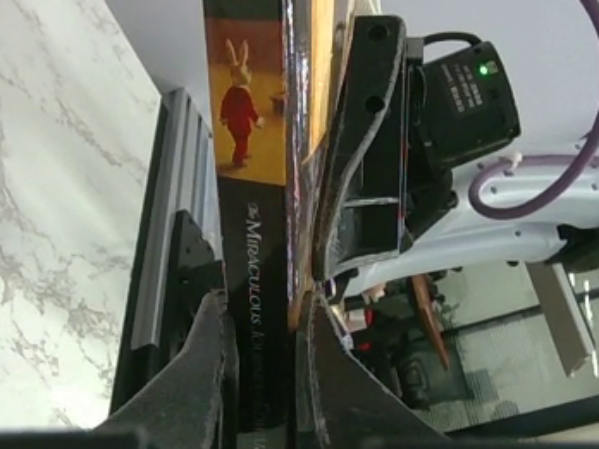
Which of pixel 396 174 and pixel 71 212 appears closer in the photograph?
pixel 396 174

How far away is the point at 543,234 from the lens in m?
0.562

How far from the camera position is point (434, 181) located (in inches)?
15.93

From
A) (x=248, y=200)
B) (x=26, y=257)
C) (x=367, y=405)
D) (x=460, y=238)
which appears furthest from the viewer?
(x=460, y=238)

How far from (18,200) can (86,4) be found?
268mm

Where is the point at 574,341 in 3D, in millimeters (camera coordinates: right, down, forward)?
(417, 178, 1034)

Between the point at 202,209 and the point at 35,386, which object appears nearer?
the point at 35,386

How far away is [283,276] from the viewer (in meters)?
0.112

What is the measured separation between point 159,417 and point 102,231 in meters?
0.443

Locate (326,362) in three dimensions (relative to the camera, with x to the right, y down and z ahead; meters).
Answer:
(0.004, 0.020, 0.101)

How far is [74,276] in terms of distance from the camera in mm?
448

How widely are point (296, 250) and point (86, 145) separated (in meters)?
0.447

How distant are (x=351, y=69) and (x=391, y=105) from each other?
27 mm

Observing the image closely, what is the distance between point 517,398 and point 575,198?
4036mm

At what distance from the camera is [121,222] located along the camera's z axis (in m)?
0.540

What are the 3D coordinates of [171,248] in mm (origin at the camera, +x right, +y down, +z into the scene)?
(-115, 21, 601)

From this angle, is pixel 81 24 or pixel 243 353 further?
pixel 81 24

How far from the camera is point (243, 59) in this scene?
0.095m

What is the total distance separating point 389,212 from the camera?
0.289 metres

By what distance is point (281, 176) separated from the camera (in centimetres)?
10.3

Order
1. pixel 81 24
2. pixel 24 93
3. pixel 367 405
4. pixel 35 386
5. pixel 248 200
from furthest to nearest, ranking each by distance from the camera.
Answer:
1. pixel 81 24
2. pixel 24 93
3. pixel 35 386
4. pixel 248 200
5. pixel 367 405

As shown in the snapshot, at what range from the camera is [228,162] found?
10.3cm

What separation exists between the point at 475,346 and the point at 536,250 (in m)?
4.029
